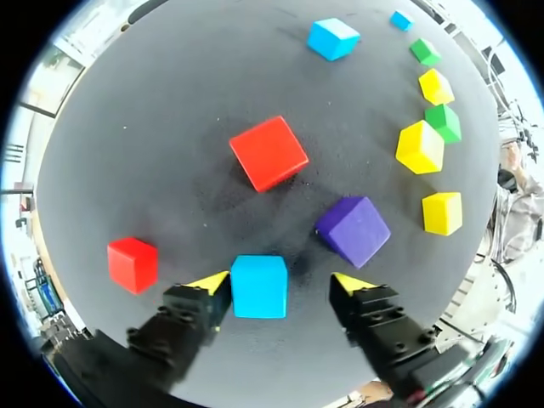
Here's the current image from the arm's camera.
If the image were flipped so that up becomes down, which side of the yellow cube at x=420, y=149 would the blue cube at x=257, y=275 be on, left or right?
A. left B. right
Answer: A
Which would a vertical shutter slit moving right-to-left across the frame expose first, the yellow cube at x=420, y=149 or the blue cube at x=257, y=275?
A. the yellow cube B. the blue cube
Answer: A
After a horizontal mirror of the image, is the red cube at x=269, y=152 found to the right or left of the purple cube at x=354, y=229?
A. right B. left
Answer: A
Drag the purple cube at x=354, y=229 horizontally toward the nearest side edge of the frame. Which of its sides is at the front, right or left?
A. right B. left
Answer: A
